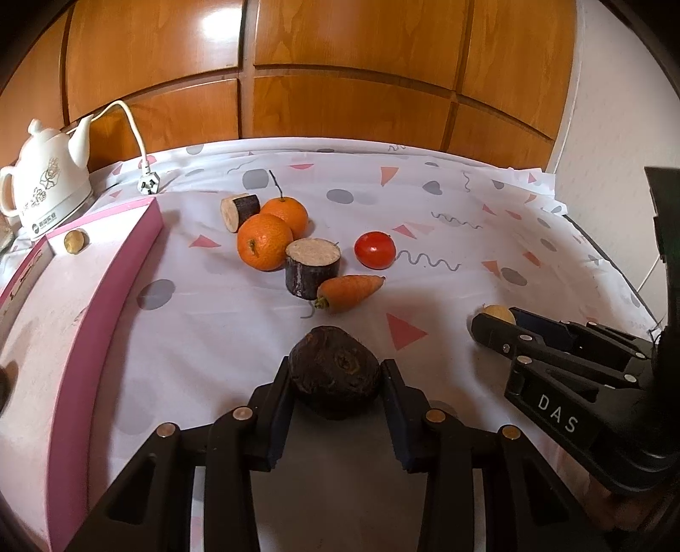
Prompt: From where this photo was taken, how far away is the surface at (328, 213)? No need to be exact.
Response: 25 cm

Prompt: For the log: distance between the surface at (126, 239) and the dark root at pixel (335, 368)? No need to be exact.
Response: 17 cm

Prompt: What is the depth value of the dark root at pixel (335, 368)? No need to be exact.
Response: 10 cm

